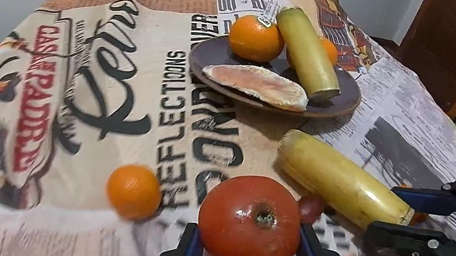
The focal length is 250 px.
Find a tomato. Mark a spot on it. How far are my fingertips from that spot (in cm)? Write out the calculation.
Where the fingertips would meet: at (250, 230), depth ≈ 13.1 cm
Tomato: at (249, 219), depth ≈ 9.9 cm
Forward = object depth - fingertip depth = 9.9 - 13.1 = -3.2 cm
Right of the fingertips ≈ -0.1 cm
Down from the fingertips ≈ -1.3 cm
Distance = √(forward² + right² + down²) = √((-3.2)² + (-0.1)² + (-1.3)²) = 3.5 cm
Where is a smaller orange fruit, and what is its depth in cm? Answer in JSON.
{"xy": [133, 186], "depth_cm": 14.1}
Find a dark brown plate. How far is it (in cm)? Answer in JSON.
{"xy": [212, 52], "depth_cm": 27.3}
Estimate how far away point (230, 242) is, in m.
0.098
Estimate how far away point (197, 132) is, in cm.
20.0
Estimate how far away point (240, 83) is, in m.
0.214
